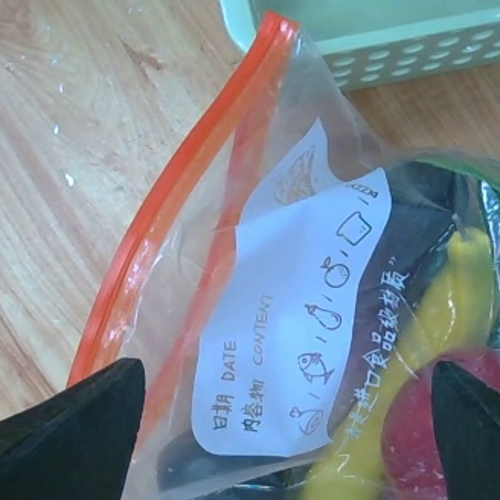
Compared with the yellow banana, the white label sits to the left in the photo.
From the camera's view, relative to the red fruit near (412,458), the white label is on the left.
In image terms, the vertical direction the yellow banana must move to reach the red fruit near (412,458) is down.
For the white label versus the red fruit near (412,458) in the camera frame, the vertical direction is up.
